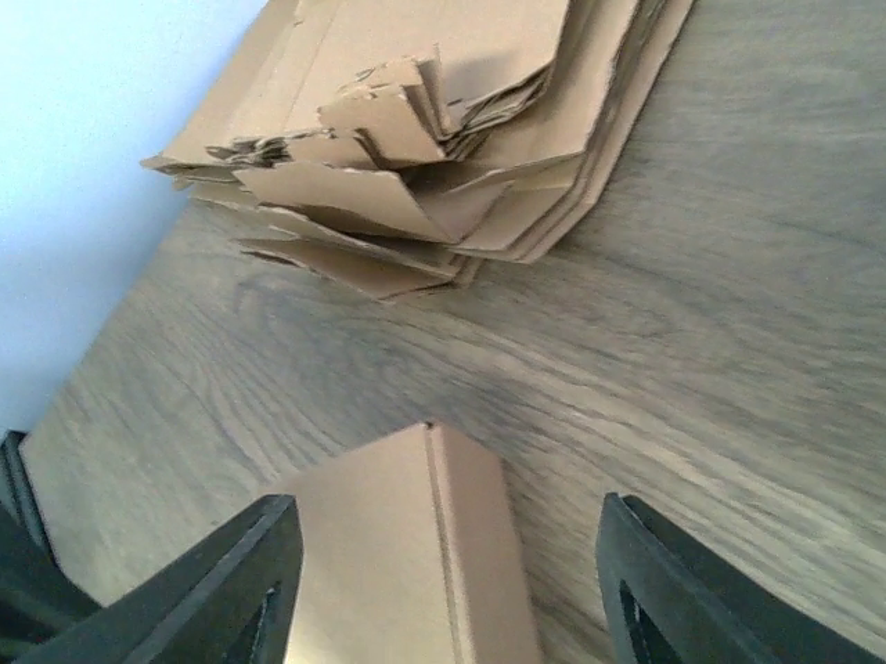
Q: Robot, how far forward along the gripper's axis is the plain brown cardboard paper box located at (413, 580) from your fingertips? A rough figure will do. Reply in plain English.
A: Roughly 73mm ahead of the tips.
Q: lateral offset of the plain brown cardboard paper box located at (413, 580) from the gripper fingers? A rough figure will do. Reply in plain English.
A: It's 13mm to the left.
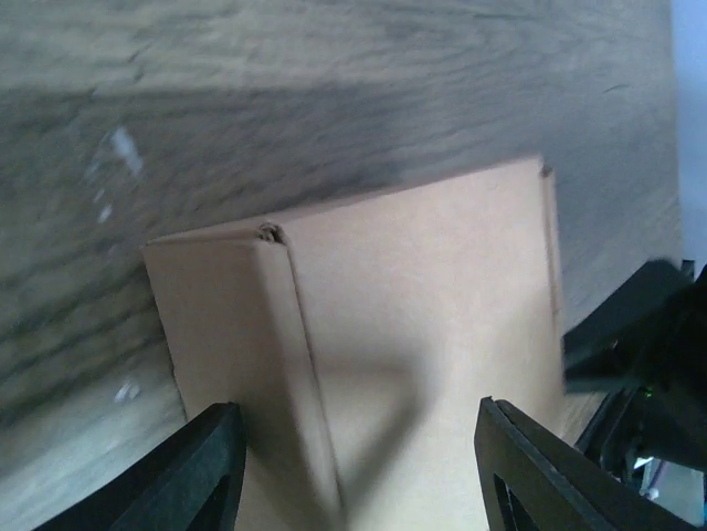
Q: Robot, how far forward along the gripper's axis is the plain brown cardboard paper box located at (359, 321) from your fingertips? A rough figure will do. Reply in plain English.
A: Roughly 6mm ahead of the tips.
